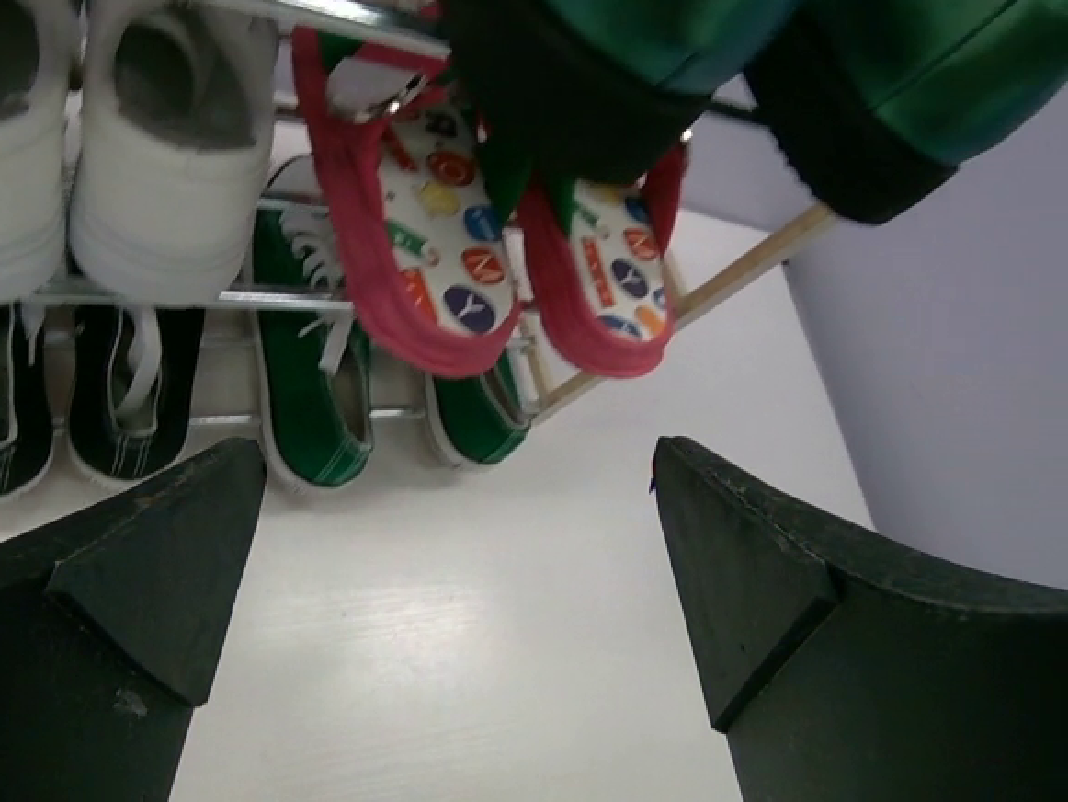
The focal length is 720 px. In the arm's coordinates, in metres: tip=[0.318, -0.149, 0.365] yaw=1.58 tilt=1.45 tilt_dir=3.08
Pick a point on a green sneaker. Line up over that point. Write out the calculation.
Green sneaker: at (477, 423)
Where the gripper would land: (184, 676)
Gap right in the picture ~ 0.147 m
Gap up in the picture ~ 0.162 m
Picture right, in the arm's axes = (cos(yaw), sin(yaw)) = (cos(1.58), sin(1.58)) = (-0.009, 1.000)
Picture up, in the arm's axes = (-sin(yaw), cos(yaw)) = (-1.000, -0.009)
Move = gap right * picture right + gap up * picture up = 0.147 * (-0.009, 1.000) + 0.162 * (-1.000, -0.009) = (-0.163, 0.146) m
Goal = tip + move = (0.318, -0.149) + (-0.163, 0.146) = (0.155, -0.003) m
Length of the move = sqrt((-0.163)**2 + 0.146**2) = 0.219 m
Lined up before the move (within 0.02 m)? 0.219 >= 0.02, so no
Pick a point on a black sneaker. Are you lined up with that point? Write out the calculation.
Black sneaker: at (135, 350)
Where the gripper would land: (184, 676)
Gap right in the picture ~ -0.071 m
Gap up in the picture ~ 0.149 m
Picture right, in the arm's axes = (cos(yaw), sin(yaw)) = (cos(1.58), sin(1.58)) = (-0.009, 1.000)
Picture up, in the arm's axes = (-sin(yaw), cos(yaw)) = (-1.000, -0.009)
Move = gap right * picture right + gap up * picture up = -0.071 * (-0.009, 1.000) + 0.149 * (-1.000, -0.009) = (-0.148, -0.072) m
Goal = tip + move = (0.318, -0.149) + (-0.148, -0.072) = (0.170, -0.221) m
Length of the move = sqrt((-0.148)**2 + (-0.072)**2) = 0.165 m
Lined up (within 0.02 m)? 0.165 >= 0.02, so no
